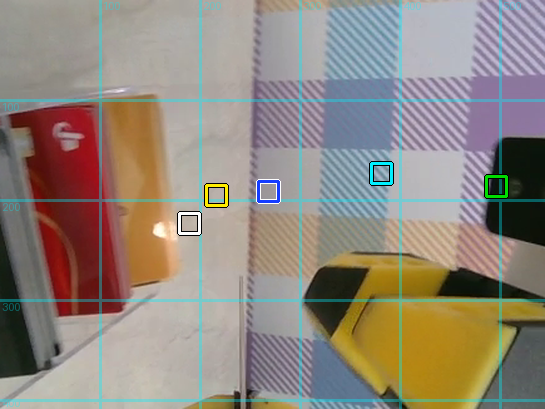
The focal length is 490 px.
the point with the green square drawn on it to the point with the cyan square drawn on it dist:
44 cm.
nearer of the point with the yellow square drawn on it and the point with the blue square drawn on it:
The point with the yellow square drawn on it.
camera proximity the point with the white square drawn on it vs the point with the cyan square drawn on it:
The point with the white square drawn on it.
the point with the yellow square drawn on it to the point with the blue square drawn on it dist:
20 cm.
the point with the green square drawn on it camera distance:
21 cm.
